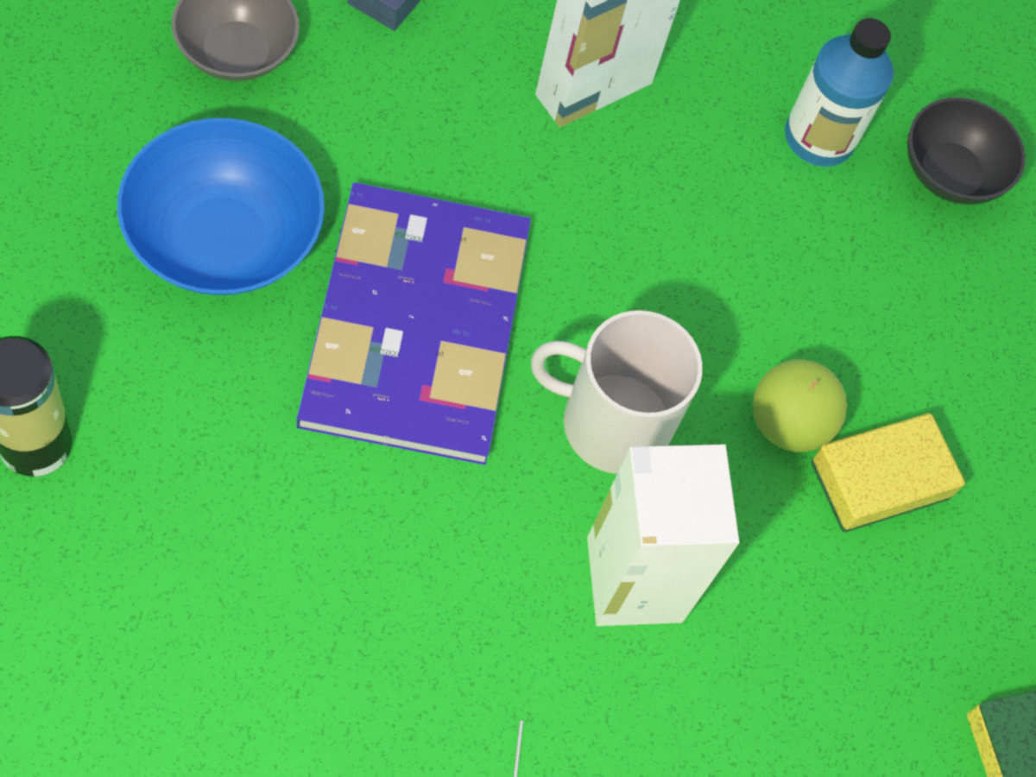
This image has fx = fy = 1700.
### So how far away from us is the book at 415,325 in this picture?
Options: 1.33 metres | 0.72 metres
1.33 metres

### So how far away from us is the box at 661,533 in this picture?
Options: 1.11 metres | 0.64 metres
1.11 metres

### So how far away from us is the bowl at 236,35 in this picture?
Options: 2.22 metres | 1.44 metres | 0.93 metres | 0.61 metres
1.44 metres

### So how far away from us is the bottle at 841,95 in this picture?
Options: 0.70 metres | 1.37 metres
1.37 metres

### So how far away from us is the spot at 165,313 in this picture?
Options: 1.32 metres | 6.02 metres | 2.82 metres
1.32 metres

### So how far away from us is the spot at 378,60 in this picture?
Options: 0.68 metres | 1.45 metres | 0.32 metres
1.45 metres

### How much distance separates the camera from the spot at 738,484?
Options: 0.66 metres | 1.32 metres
1.32 metres

